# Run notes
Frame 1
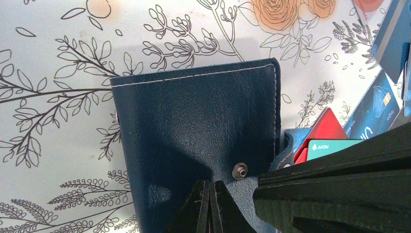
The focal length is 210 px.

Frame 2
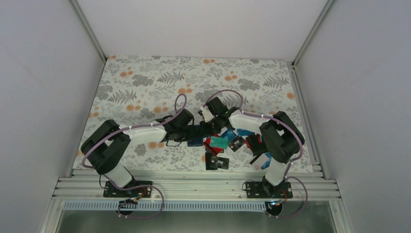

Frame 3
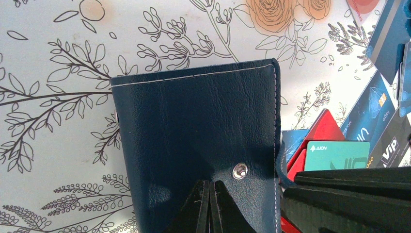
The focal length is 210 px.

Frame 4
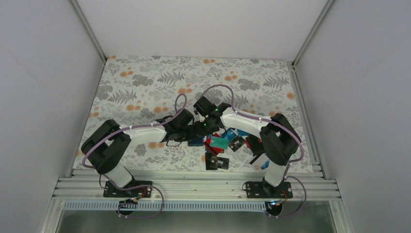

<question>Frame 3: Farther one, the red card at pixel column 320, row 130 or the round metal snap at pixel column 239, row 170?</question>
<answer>red card</answer>
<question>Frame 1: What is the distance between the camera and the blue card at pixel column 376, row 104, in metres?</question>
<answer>0.181</answer>
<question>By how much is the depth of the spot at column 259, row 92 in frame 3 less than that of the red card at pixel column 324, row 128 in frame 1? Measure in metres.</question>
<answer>0.056</answer>
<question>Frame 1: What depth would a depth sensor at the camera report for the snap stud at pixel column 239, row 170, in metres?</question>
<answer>0.102</answer>
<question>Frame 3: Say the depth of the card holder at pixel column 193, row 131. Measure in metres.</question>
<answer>0.089</answer>
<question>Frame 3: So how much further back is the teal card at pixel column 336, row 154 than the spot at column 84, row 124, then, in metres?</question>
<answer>0.076</answer>
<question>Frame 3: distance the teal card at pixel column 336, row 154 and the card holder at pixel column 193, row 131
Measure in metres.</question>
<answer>0.134</answer>
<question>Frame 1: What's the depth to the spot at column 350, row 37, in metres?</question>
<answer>0.156</answer>
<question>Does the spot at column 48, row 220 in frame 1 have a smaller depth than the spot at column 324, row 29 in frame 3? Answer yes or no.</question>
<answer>Yes.</answer>
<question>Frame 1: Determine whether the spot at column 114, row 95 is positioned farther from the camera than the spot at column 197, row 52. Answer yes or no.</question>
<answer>No.</answer>
